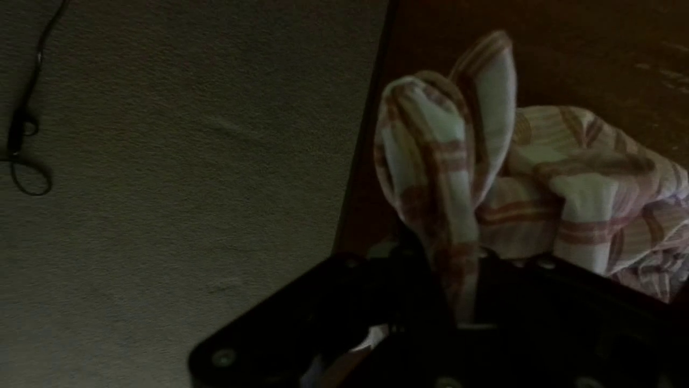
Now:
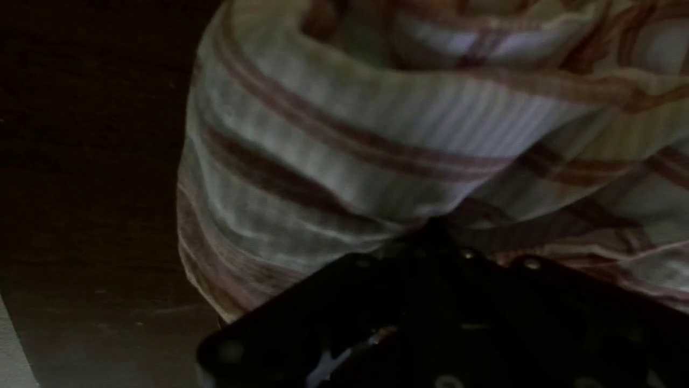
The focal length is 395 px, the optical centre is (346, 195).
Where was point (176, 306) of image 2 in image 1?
hidden
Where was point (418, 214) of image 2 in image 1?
moved
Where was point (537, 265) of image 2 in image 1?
on the gripper
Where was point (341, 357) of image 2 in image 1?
on the gripper
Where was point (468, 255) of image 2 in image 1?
on the gripper
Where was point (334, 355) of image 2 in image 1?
on the gripper
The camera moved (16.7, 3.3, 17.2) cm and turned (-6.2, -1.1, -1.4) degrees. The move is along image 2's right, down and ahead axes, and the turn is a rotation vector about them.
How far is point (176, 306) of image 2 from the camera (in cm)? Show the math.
Match in image 1: hidden, so can't triangulate
Depth ~ 24.2 cm
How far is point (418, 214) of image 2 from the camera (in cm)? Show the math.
Match in image 1: it moved, so can't triangulate
Depth ~ 13.0 cm
